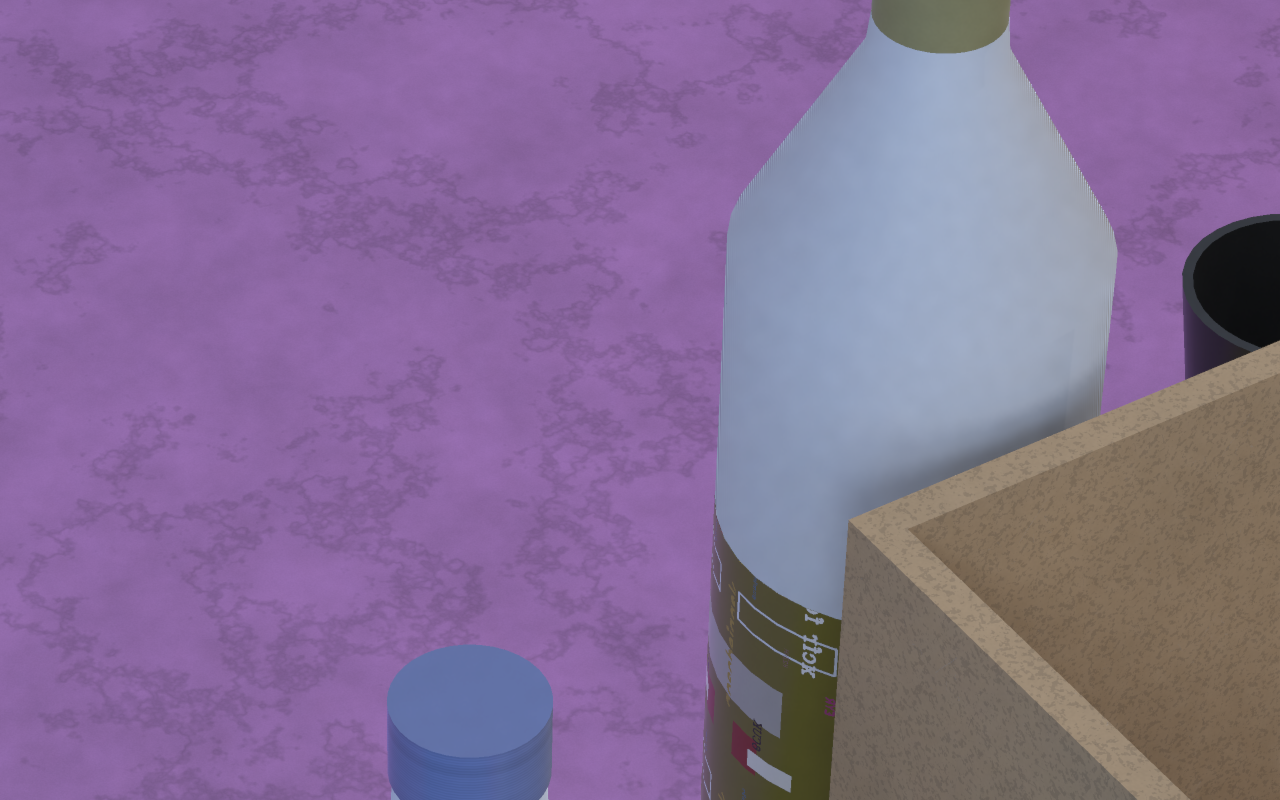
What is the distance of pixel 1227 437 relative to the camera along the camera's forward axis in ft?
3.60

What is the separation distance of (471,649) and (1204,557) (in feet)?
0.90

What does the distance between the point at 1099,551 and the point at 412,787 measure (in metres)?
0.26

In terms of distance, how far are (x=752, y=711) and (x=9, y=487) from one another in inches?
52.18

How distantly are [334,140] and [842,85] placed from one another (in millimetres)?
1611

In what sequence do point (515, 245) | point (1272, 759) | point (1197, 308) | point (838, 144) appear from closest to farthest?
point (838, 144) → point (1272, 759) → point (1197, 308) → point (515, 245)

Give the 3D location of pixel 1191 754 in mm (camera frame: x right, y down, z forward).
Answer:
(130, 84, 1159)

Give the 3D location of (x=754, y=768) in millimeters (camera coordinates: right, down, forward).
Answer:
(27, 88, 1170)

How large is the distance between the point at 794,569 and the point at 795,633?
19 millimetres

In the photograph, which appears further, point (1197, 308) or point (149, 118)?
point (149, 118)

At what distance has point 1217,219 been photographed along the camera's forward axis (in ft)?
8.65

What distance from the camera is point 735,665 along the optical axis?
1159 mm

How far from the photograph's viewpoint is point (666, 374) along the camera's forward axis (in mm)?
2523

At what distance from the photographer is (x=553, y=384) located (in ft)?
8.25

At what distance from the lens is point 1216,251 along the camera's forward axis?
53.50 inches

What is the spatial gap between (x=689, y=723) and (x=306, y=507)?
242 mm

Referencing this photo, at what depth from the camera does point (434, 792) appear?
88.1 centimetres

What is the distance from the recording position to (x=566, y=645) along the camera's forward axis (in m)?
2.36

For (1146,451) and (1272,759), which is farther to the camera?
(1272,759)

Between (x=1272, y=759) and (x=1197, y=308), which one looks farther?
(x=1197, y=308)

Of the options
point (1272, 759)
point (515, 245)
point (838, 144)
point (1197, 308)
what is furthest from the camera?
point (515, 245)

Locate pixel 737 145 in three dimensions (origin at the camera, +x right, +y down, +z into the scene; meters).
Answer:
(0.053, -0.139, 2.679)

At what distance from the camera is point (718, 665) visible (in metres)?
1.17
